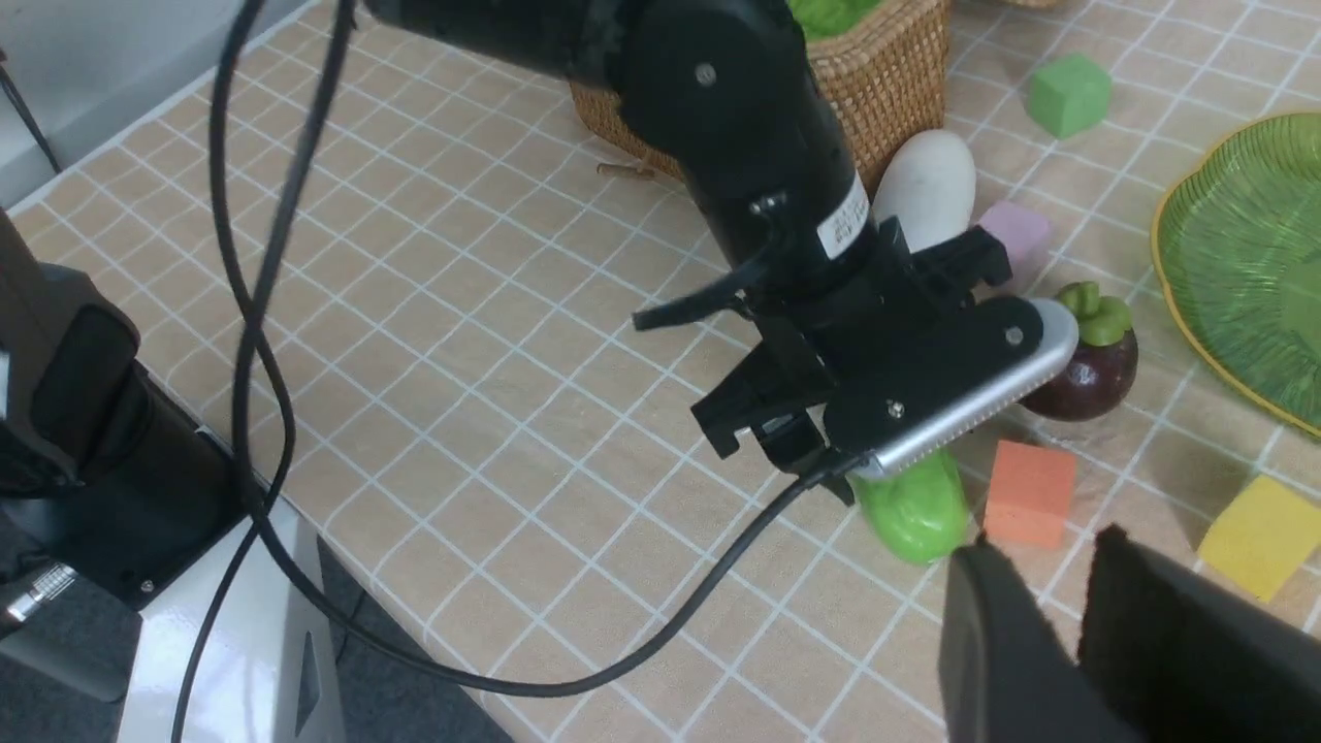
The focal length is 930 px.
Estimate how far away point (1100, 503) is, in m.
0.467
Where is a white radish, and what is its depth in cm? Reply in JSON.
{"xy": [928, 186], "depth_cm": 54.4}
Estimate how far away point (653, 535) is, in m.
0.505
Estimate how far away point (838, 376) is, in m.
0.354
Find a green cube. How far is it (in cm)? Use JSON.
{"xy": [1069, 92], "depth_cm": 59.5}
